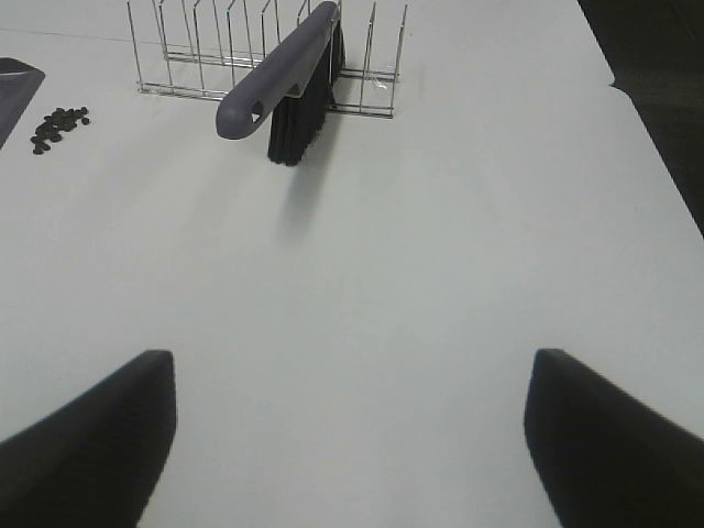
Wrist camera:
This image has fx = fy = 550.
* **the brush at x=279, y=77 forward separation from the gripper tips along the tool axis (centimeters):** 37
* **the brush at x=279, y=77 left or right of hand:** left
